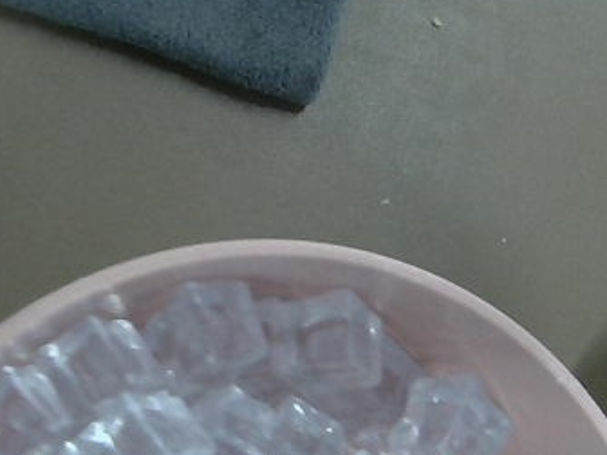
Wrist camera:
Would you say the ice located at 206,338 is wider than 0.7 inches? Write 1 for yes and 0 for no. 1
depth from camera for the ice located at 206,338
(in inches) About 8.5 inches.
